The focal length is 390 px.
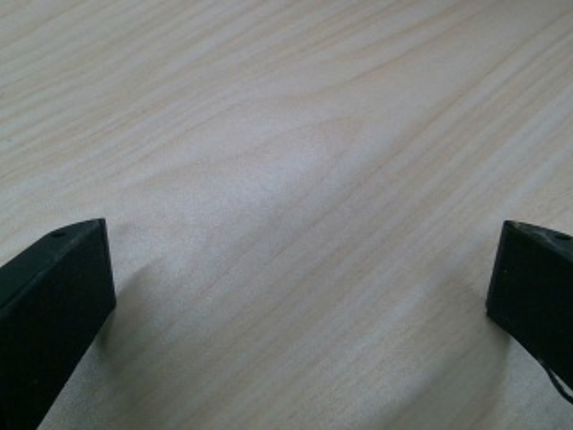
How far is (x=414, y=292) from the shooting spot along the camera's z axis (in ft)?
0.332

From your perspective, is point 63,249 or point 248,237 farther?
point 248,237

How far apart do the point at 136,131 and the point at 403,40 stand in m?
0.099

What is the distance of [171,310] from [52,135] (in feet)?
0.229

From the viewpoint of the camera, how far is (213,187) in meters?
0.112

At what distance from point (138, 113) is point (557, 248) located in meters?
0.116

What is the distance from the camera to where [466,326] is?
0.098 meters

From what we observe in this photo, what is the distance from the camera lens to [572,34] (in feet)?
0.477

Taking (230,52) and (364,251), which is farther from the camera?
(230,52)

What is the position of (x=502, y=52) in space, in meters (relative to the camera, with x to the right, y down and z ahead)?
(0.076, -0.057, 0.140)

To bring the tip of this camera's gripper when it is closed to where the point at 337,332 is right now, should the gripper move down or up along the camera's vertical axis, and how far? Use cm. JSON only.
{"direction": "down", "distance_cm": 2.2}

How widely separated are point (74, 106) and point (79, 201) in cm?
3.6

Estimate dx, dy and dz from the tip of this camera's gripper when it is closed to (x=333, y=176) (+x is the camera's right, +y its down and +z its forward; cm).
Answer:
(1.0, -1.8, 0.2)

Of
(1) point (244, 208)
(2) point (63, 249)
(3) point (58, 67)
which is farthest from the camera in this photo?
(3) point (58, 67)

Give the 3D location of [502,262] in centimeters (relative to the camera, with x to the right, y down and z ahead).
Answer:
(4.6, 1.0, 8.5)

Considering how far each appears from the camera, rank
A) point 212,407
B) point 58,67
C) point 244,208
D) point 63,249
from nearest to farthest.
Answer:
point 63,249 < point 212,407 < point 244,208 < point 58,67

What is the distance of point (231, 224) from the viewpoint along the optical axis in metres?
0.107

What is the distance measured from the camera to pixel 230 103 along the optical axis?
126 millimetres

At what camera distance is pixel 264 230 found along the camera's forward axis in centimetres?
10.7

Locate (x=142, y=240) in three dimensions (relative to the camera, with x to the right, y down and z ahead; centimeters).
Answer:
(-3.9, 0.7, 10.4)

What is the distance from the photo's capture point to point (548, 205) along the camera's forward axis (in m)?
0.114

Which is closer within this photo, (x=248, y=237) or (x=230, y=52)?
(x=248, y=237)

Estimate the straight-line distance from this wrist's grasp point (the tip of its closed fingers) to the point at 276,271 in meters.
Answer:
0.015

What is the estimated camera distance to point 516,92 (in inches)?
5.21

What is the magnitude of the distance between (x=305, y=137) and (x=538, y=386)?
0.087m

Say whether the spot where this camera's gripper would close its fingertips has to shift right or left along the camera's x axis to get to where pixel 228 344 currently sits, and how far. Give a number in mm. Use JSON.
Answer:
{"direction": "left", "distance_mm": 18}

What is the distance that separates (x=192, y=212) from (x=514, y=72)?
0.118 m
